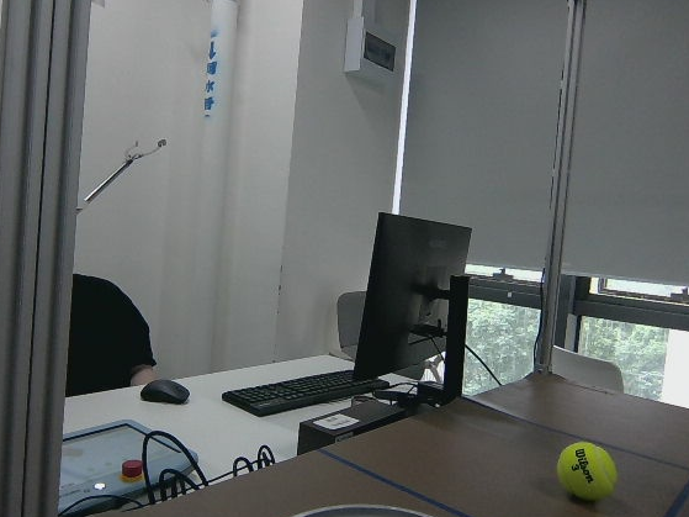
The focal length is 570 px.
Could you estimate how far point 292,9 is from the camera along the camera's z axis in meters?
2.450

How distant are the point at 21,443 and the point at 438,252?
95.1 centimetres

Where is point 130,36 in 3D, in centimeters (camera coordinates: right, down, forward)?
(-88.9, -92.1, 234.7)

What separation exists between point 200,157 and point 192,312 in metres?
0.706

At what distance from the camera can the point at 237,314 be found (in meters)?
2.531

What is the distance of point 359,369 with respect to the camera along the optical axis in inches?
41.29

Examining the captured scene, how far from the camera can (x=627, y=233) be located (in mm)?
2481

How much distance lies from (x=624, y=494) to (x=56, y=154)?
77.7 cm

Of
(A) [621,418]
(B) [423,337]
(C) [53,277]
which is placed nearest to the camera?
(C) [53,277]

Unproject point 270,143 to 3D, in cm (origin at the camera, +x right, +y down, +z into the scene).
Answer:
(-32.0, -49.7, 247.1)

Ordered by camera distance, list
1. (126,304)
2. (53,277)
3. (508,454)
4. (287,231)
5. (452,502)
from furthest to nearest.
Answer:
(287,231)
(126,304)
(508,454)
(452,502)
(53,277)

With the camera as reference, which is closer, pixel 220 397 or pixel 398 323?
pixel 398 323

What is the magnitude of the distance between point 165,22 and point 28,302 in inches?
91.84

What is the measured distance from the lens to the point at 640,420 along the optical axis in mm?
1079

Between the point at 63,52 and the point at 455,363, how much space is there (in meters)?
0.963

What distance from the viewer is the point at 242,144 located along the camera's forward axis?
8.381 ft

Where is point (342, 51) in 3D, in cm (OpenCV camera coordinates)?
(-1.2, -95.9, 265.0)

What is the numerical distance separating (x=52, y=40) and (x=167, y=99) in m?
2.143

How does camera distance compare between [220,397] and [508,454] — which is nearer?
[508,454]

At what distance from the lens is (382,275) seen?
1.071 metres

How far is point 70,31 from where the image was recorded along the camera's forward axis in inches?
19.60

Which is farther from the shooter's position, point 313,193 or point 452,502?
point 313,193

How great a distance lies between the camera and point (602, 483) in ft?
2.302
